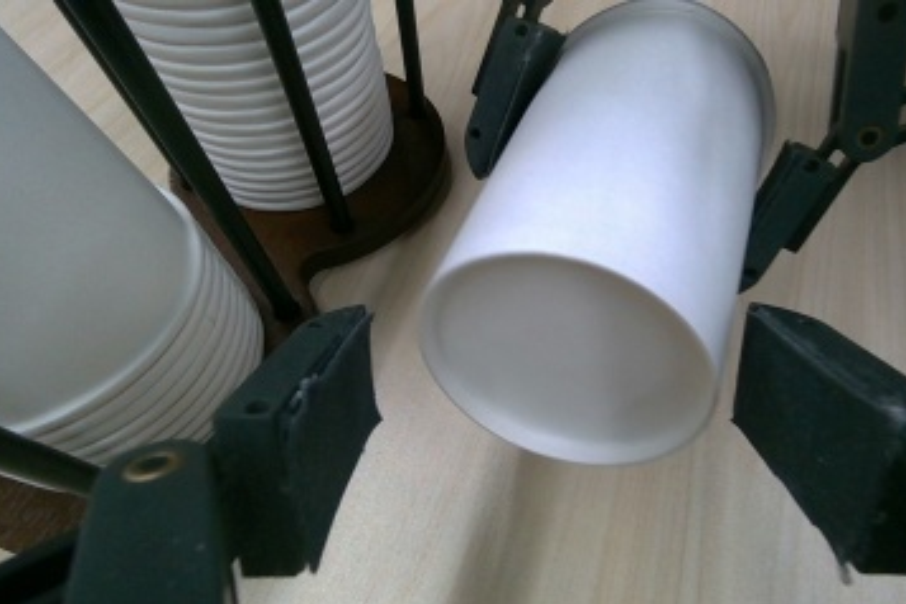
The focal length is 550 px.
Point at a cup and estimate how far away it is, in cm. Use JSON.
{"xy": [579, 310], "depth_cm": 8.9}
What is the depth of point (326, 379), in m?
0.072
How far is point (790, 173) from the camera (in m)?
0.118
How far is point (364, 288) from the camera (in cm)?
19.6
